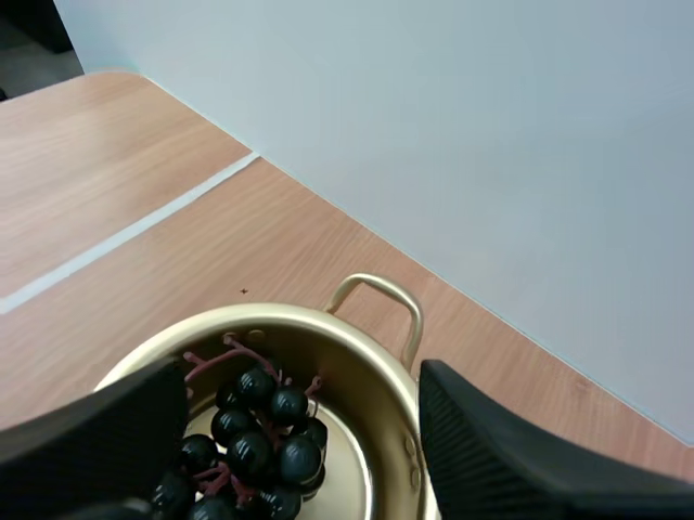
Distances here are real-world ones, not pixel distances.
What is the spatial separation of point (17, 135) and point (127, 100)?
0.10 m

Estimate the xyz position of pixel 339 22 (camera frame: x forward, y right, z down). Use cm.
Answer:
(26.0, -0.6, -15.1)

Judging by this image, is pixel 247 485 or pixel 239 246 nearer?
pixel 247 485

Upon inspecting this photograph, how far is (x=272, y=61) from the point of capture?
31.9cm

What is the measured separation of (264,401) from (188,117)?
339 millimetres

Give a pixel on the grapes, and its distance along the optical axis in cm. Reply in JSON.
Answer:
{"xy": [249, 446], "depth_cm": 16.9}

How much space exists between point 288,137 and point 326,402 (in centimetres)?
22.7

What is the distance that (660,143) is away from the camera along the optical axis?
18.9 cm

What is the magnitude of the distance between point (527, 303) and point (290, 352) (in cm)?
17.6

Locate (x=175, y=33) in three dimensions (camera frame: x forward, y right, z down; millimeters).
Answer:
(379, -159, -211)

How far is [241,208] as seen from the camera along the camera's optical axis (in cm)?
36.0

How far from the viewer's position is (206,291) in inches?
12.03

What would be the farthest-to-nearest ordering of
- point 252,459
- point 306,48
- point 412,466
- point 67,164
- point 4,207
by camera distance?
point 67,164, point 4,207, point 306,48, point 412,466, point 252,459

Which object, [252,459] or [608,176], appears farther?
[608,176]

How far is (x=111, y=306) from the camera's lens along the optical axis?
0.29 meters

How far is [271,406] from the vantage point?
191 millimetres

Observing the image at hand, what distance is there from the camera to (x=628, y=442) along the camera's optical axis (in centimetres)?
27.8

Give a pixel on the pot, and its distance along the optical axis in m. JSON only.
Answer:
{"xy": [375, 385], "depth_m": 0.210}

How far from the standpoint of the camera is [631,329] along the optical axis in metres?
0.26
